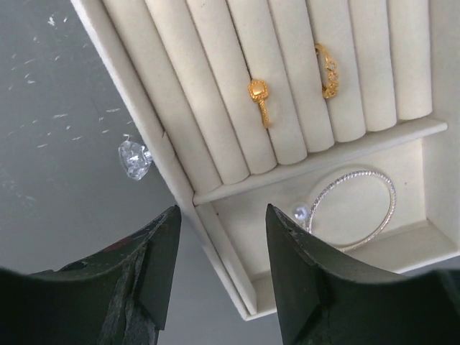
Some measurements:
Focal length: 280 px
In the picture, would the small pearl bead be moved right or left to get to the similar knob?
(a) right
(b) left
(b) left
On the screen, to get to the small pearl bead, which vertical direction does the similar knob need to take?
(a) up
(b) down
(b) down
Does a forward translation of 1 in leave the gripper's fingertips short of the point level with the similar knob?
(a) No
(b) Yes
(a) No
